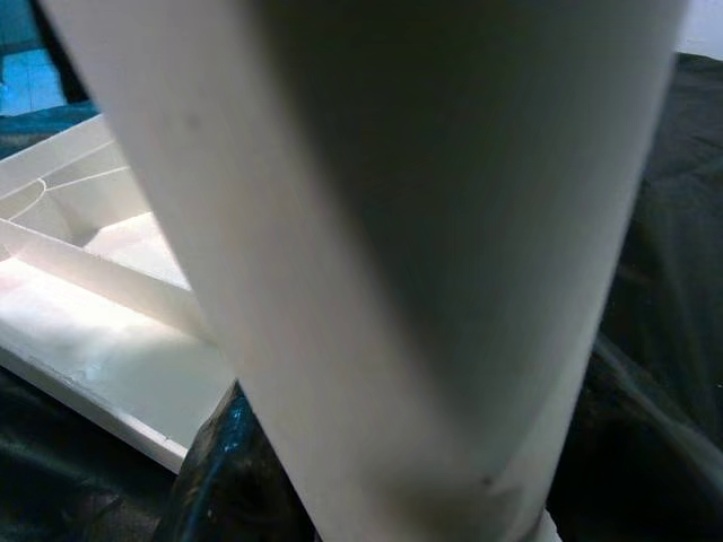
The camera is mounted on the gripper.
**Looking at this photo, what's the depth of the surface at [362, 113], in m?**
Approx. 0.042 m.

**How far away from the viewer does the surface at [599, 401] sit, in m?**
Approx. 0.060 m.

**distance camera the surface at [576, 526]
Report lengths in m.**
Approx. 0.062 m.

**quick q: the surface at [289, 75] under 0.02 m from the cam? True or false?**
False.

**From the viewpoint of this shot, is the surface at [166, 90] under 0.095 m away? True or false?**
True.

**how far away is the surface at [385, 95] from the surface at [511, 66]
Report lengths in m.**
Approx. 0.012 m.

